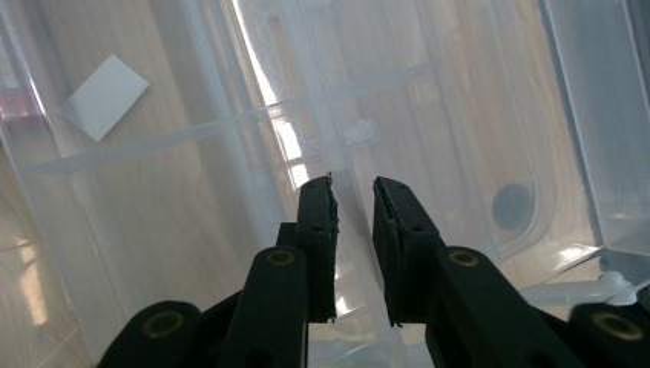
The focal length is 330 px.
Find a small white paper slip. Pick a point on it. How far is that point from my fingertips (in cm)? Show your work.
Where the fingertips would meet: at (350, 209), depth ≈ 11.2 cm
Small white paper slip: at (105, 97), depth ≈ 22.0 cm
Forward = object depth − fingertip depth = 22.0 − 11.2 = 10.8 cm
Right of the fingertips ≈ -15.5 cm
Down from the fingertips ≈ -6.7 cm
Total distance = √(forward² + right² + down²) = √(10.8² + (-15.5)² + (-6.7)²) = 20.0 cm
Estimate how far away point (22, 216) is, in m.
0.211
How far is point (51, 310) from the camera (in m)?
0.217
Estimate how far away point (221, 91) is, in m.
0.244
